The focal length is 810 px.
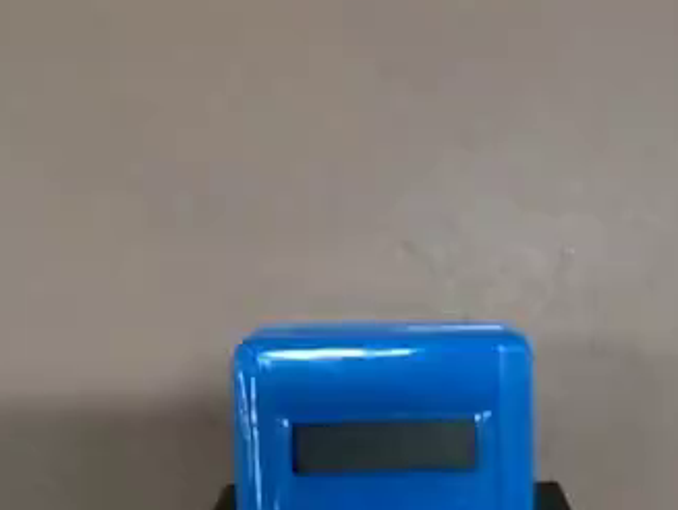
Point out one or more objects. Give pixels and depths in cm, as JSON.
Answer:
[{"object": "blue eraser", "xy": [380, 446], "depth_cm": 13.1}]

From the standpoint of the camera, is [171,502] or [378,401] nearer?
[378,401]

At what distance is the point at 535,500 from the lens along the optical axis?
5.39 inches

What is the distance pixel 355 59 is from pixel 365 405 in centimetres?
10.0

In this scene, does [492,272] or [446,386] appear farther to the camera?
[492,272]

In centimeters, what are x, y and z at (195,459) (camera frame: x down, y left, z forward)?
(4.7, 3.2, 19.1)

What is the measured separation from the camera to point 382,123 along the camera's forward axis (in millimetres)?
197

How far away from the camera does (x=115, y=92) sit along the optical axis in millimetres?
203

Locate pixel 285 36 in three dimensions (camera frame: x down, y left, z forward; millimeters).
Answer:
(-54, 13, 201)

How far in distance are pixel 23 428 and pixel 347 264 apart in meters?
0.083

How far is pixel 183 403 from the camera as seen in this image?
0.193 meters

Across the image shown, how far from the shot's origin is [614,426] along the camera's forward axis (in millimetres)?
185

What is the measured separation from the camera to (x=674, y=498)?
182 millimetres

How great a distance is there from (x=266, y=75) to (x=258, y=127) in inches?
0.52

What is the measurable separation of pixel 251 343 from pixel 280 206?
0.219ft

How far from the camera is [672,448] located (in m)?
0.183

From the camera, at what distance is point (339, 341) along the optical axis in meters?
0.134
